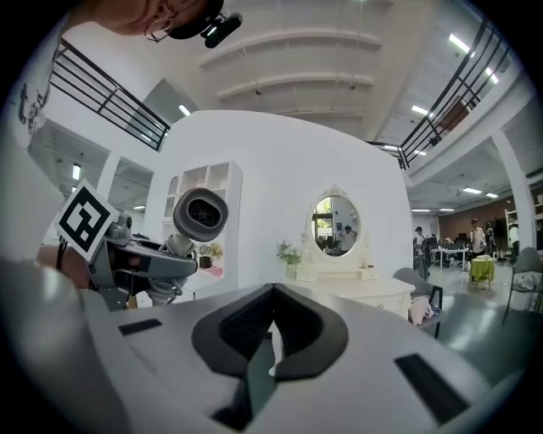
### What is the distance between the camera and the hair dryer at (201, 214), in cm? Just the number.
15.4

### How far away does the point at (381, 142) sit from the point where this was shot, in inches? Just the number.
99.1

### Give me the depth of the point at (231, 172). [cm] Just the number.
116.1

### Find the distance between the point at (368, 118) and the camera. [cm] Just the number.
320.1

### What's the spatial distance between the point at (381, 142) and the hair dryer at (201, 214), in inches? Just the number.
169.8

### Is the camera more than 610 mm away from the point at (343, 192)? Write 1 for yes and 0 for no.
1

